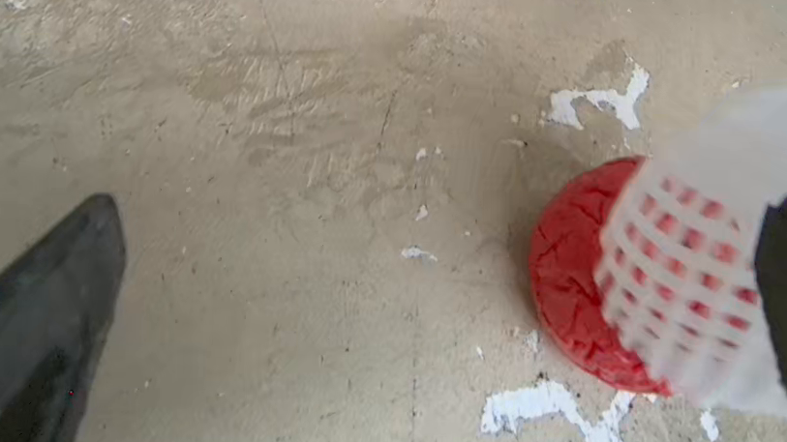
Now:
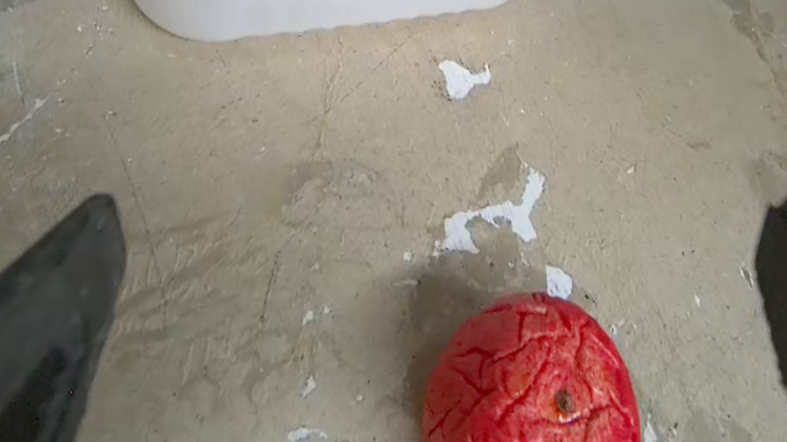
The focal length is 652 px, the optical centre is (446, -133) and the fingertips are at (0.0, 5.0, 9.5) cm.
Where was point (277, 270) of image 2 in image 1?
[393, 107]
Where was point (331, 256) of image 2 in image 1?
[443, 105]
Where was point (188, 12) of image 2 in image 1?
out of view
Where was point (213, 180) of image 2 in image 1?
[336, 17]
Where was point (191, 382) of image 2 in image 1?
[315, 186]
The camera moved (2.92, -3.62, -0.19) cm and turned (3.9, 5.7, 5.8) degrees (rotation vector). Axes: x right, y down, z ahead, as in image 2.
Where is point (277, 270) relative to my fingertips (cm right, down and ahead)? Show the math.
Match in image 1: (393, 107)
Lens distortion: small, but non-square pixels can throw off triangulation
Depth by eye ≈ 25.1 cm
Right of the camera ≈ -6.5 cm
Down from the camera ≈ 14.6 cm
From the fingertips = (right, down, depth) - fingertips = (-6.5, 14.6, 25.1) - (0.0, 5.0, 9.5) = (-6.5, 9.6, 15.6) cm
Between the fingers? no
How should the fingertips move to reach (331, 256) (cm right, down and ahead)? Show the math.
Match in image 1: (443, 105)
Lens distortion: small, but non-square pixels can throw off triangulation
Depth by eye ≈ 26.1 cm
Right of the camera ≈ -4.6 cm
Down from the camera ≈ 14.6 cm
From the fingertips = (right, down, depth) - fingertips = (-4.6, 14.6, 26.1) - (0.0, 5.0, 9.5) = (-4.6, 9.6, 16.6) cm
Between the fingers? no
